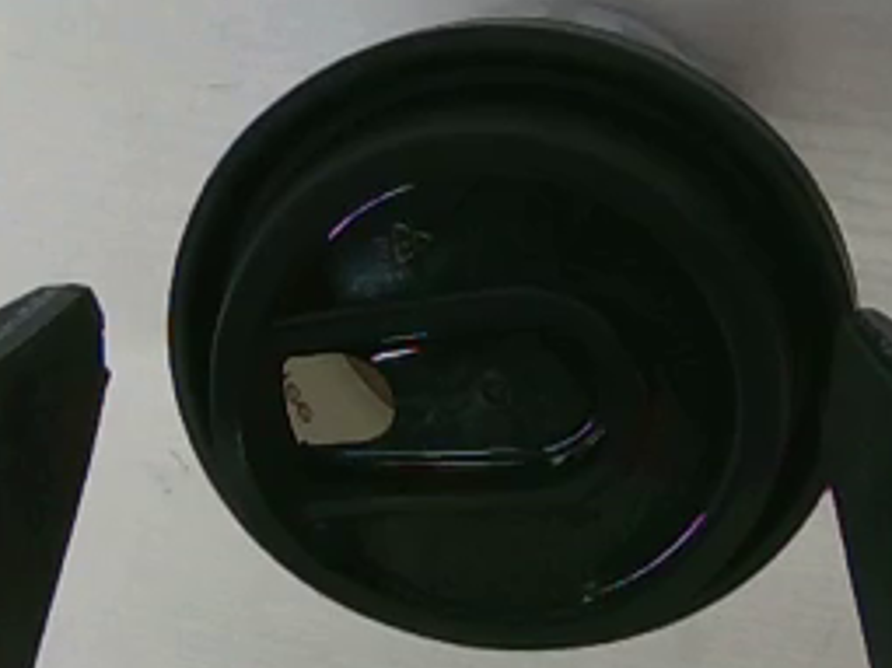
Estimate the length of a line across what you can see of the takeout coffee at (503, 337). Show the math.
Physical span ≈ 7.7 cm
Opposite edges: (452, 642), (556, 29)
Span in pixels = √((556 - 452)² + (642 - 29)²) = 622 px
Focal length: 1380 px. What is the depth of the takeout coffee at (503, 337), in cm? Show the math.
Depth = focal length × physical span / span in pixels = 1380 × 7.7 / 622 = 17.1 cm
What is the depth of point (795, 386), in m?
0.157
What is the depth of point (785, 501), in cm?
16.5
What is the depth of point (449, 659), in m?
0.307
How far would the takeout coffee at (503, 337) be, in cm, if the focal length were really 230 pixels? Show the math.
Depth = focal length × physical span / span in pixels = 230 × 7.7 / 622 = 2.8 cm
